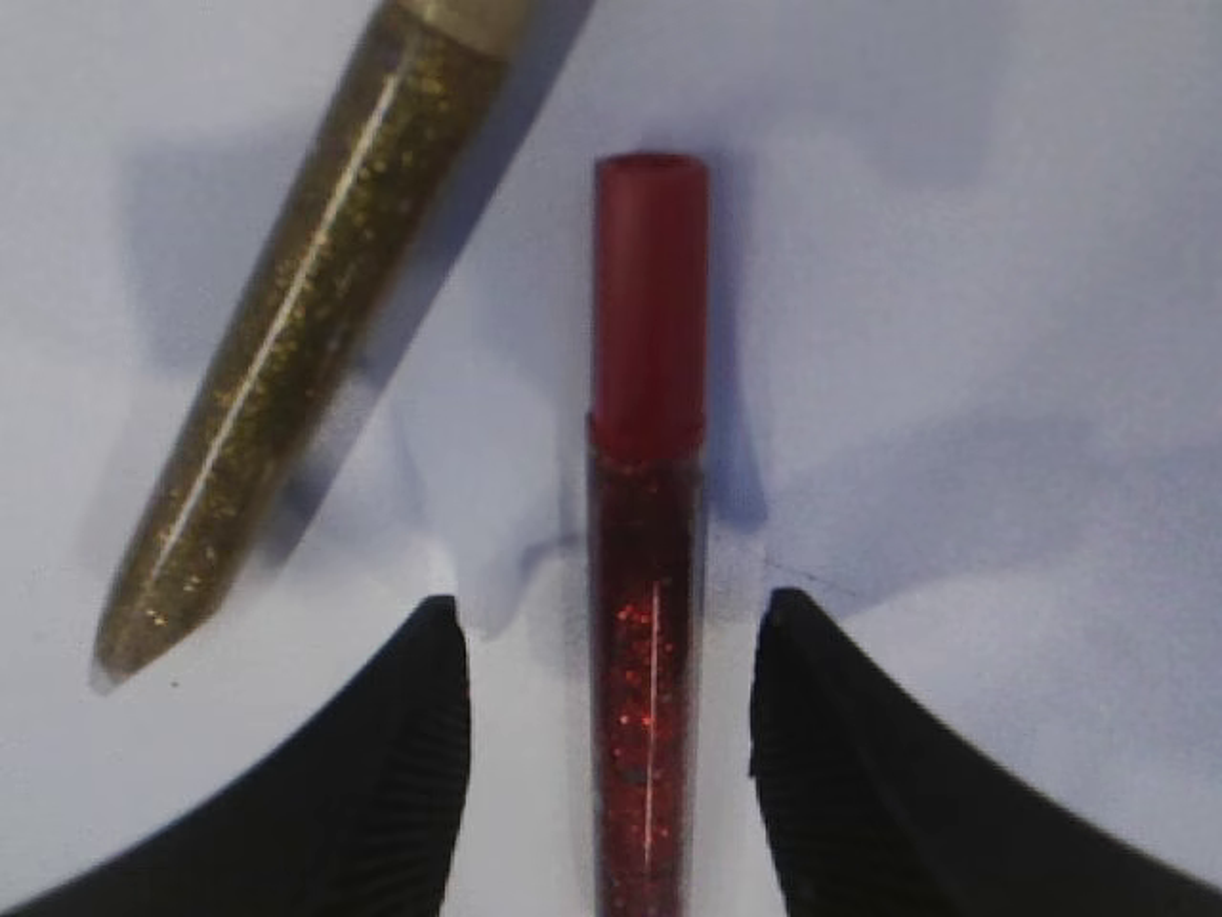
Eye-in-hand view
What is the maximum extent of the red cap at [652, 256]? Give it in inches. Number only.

1.3

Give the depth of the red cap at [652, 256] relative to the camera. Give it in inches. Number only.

3.8

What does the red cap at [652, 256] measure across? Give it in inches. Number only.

0.5

